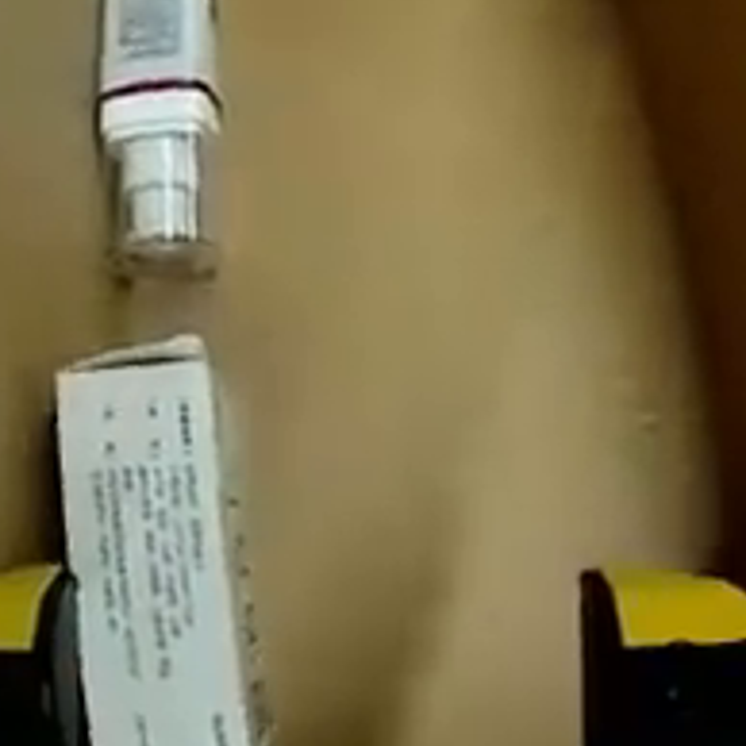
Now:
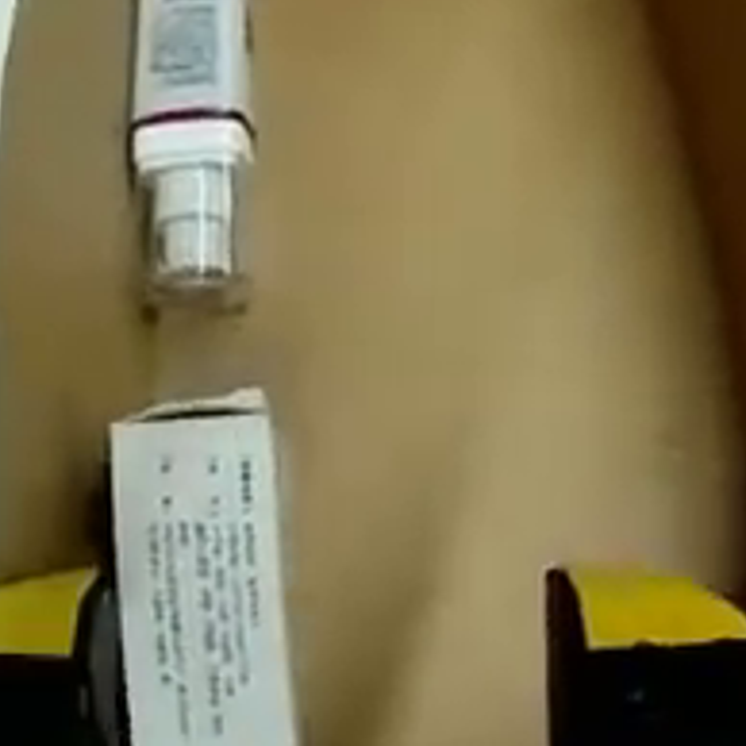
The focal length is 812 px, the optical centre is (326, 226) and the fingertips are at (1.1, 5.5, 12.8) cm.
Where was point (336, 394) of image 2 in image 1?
[306, 362]
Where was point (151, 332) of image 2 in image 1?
[123, 301]
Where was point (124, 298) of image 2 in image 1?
[96, 269]
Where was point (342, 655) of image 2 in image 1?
[314, 618]
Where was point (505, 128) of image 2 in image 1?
[468, 99]
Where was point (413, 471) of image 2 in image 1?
[384, 439]
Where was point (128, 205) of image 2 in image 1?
[97, 176]
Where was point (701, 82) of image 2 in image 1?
[663, 51]
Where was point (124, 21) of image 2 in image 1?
out of view
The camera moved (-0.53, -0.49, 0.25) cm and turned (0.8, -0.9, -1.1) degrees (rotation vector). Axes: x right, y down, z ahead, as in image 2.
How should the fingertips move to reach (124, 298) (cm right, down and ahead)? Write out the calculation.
Match in image 1: (96, 269)
Lens distortion: small
With the camera's turn undone = (96, 269) rotated by (-0.8, 0.9, 1.1) degrees = (109, 276)
Disparity in y = 276 − 298 = -22 px
Pixels from centre = 276 − 226 = 50 px
Depth = (focal length × move down − pixels from centre × move ahead) ÷ disparity = (812 × (-0.49) − 50 × 0.25) ÷ (-22) = (-397.88 − 12.5) ÷ (-22) = -410.38 ÷ (-22) = 18.7 cm
Right of the camera = (x − centre x) × depth ÷ focal length = (124 − 326) × 18.7 ÷ 812 = -4.7 cm
Down from the camera = (y − centre y) × depth ÷ focal length = (298 − 226) × 18.7 ÷ 812 = 1.7 cm
Offset = (right, down, depth) − fingertips = (-4.7, 1.7, 18.7) − (1.1, 5.5, 12.8) = (-5.8, -3.8, 5.9) cm
Between the fingers? no
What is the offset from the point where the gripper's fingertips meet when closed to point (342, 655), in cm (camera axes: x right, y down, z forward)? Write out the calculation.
Match in image 1: (314, 618)
Lens distortion: too large to triangulate
Depth ≈ 16.9 cm
Right of the camera ≈ 0.4 cm
Down from the camera ≈ 9.9 cm
Offset = (right, down, depth) − fingertips = (0.4, 9.9, 16.9) − (1.1, 5.5, 12.8) = (-0.7, 4.4, 4.1) cm
Between the fingers? no
